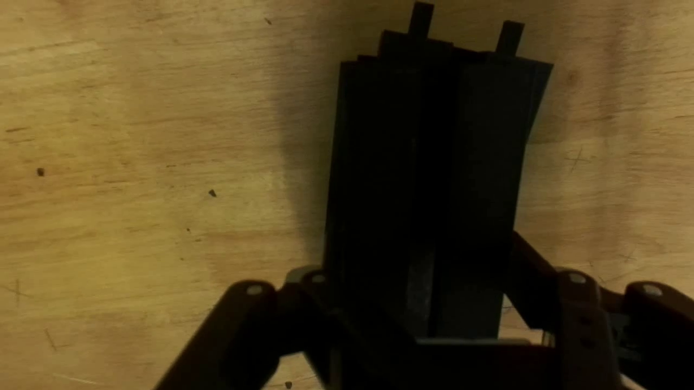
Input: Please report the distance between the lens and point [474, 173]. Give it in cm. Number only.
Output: 14.6
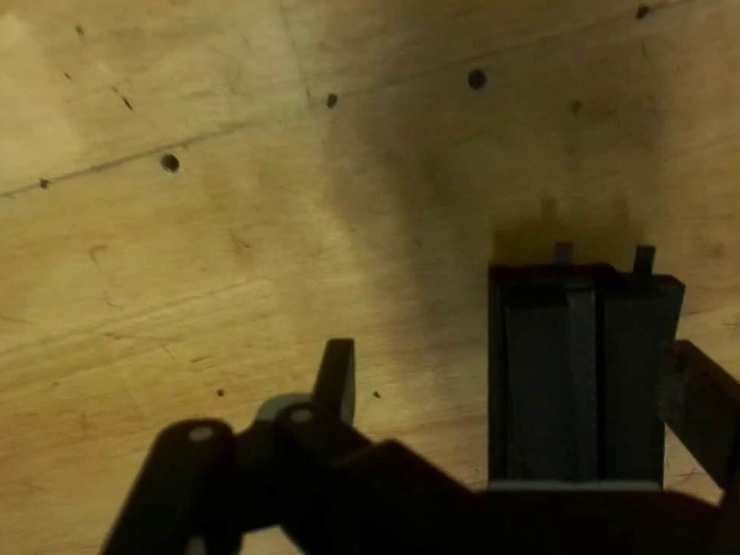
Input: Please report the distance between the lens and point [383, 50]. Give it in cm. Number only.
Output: 26.7
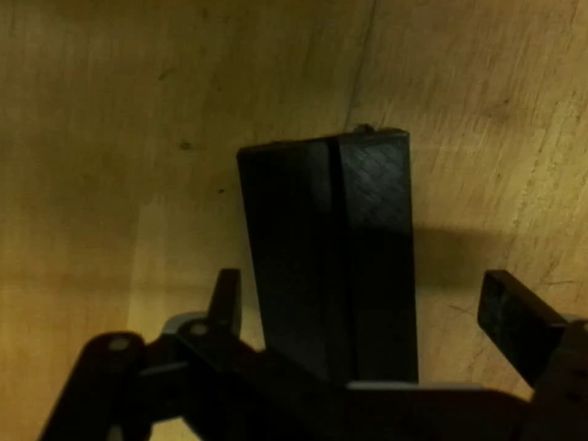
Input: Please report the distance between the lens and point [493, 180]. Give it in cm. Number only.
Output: 18.5
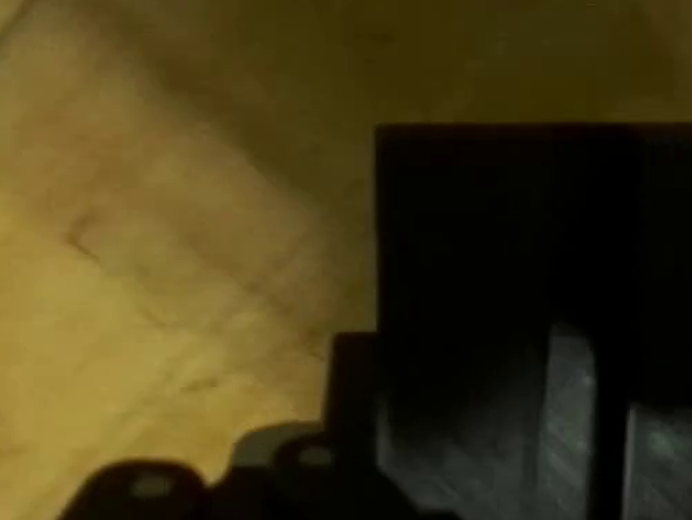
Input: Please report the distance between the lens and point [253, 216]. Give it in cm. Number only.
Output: 23.6
